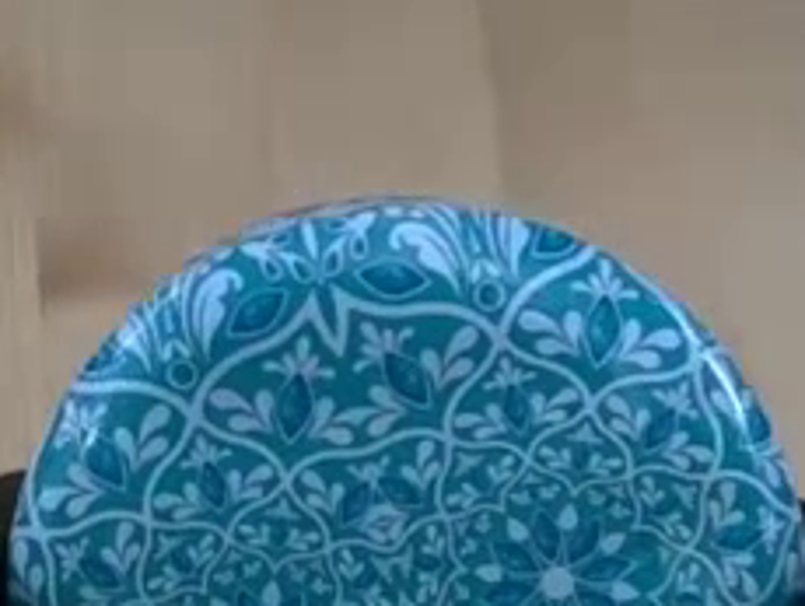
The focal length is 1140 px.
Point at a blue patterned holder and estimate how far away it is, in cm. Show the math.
Location: (407, 583)
Edge pixels: (12, 584), (803, 584)
Size in the image = 803 − 12 = 791 px
Physical size ≈ 5.9 cm
Depth = focal length × physical size / size in the image = 1140 × 5.9 / 791 = 8.5 cm
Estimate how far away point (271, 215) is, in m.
0.230
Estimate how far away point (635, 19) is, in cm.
24.2
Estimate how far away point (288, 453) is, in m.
0.082
